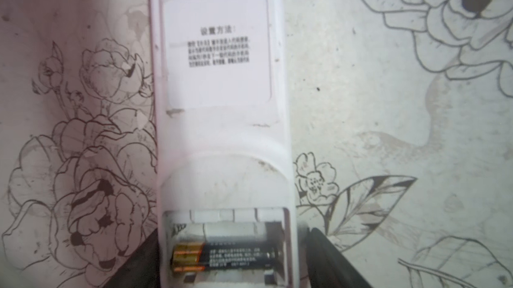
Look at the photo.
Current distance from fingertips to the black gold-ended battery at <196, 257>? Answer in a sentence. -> The black gold-ended battery at <196, 257> lies roughly 0.021 meters from the fingertips.
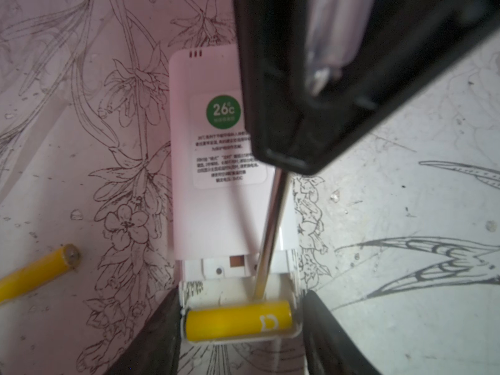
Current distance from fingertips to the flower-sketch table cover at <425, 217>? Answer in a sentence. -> The flower-sketch table cover lies roughly 0.099 meters from the fingertips.
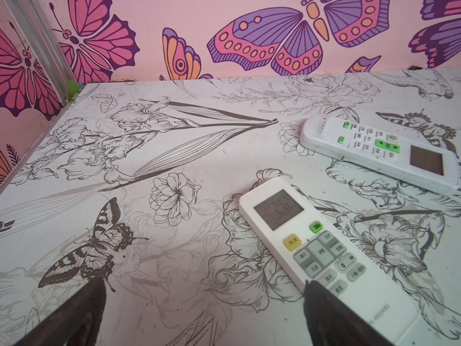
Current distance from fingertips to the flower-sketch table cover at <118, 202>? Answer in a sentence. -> The flower-sketch table cover lies roughly 0.154 meters from the fingertips.
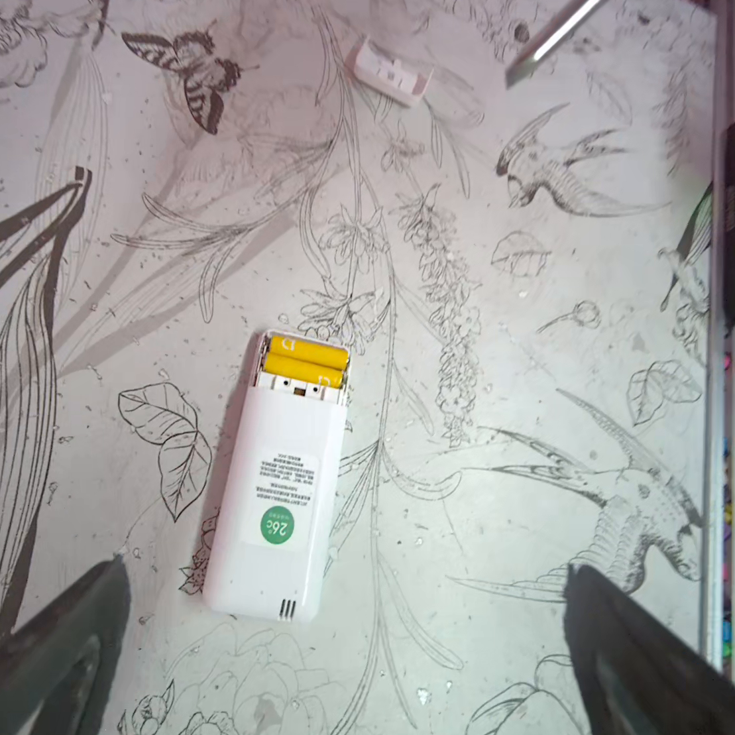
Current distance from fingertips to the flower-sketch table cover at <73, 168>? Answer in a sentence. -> The flower-sketch table cover lies roughly 0.270 meters from the fingertips.
